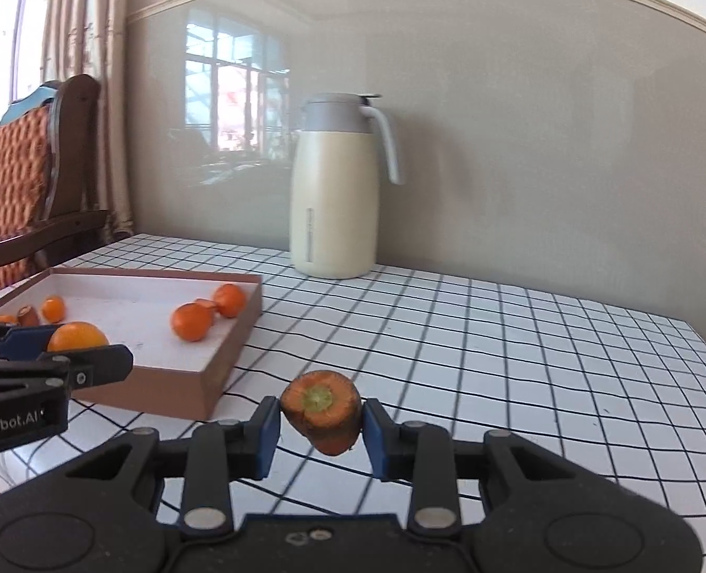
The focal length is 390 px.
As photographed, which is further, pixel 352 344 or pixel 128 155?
pixel 128 155

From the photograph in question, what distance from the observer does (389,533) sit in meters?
0.05

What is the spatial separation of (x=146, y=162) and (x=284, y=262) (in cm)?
45.7

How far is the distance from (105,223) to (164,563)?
921mm

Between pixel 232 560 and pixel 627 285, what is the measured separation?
71.2cm

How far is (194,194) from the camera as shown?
766 mm

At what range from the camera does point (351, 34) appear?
572 mm

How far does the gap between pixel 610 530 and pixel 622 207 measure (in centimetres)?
64.8

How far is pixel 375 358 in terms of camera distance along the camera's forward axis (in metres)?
0.38

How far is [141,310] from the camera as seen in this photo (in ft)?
1.42

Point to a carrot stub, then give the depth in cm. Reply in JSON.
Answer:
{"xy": [322, 420], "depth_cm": 13.0}

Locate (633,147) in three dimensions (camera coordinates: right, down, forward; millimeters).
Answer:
(459, -233, 486)

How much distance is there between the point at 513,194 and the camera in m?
0.58

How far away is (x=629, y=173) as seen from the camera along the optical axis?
0.50m

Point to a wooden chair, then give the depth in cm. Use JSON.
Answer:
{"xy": [11, 179], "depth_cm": 66.3}

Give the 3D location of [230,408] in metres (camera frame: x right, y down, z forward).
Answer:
(-0.097, 0.096, 0.290)

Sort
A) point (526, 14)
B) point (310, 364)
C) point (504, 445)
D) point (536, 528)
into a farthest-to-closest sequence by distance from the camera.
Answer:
point (526, 14) → point (310, 364) → point (504, 445) → point (536, 528)

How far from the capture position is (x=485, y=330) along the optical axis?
447 millimetres

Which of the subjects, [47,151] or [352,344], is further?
[47,151]

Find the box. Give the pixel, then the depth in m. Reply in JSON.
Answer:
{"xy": [221, 368], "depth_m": 0.305}
